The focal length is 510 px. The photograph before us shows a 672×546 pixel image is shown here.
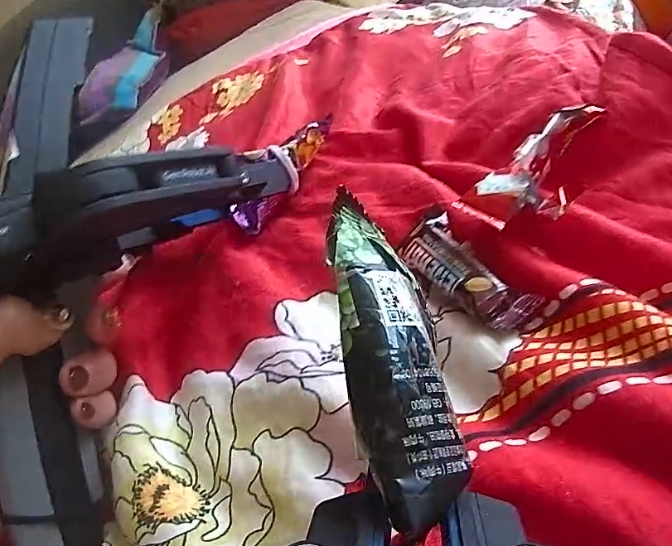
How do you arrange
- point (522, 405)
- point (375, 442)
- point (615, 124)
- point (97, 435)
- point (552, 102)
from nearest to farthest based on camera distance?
point (375, 442), point (522, 405), point (97, 435), point (615, 124), point (552, 102)

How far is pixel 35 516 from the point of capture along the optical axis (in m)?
0.147

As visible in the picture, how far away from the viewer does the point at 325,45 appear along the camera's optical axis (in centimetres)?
57.8

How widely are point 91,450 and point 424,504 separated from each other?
14.6 centimetres

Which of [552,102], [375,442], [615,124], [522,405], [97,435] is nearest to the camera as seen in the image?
[375,442]

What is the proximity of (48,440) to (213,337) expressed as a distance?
9.0cm

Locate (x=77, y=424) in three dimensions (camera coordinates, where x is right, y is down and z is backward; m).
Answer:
(-0.101, 0.054, -0.170)

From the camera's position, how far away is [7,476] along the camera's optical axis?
144mm

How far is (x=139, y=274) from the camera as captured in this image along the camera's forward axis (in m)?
0.283

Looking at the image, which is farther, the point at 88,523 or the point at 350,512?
the point at 88,523

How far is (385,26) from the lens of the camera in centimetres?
53.4

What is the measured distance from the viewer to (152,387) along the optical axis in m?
0.215

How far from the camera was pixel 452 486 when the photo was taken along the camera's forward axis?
0.277ft

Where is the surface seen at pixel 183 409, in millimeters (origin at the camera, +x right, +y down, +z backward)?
(-66, 56, -203)

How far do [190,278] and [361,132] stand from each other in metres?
0.137

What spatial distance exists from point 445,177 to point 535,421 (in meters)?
0.147

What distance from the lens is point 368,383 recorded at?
93mm

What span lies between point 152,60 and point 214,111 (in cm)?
90.3

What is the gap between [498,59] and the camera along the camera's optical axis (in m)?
0.322

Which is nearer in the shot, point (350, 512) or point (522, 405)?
point (350, 512)

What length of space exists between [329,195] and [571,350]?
0.540 feet

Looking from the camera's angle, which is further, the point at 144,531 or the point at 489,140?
the point at 489,140

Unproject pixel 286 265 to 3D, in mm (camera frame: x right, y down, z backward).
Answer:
(-24, -4, -250)
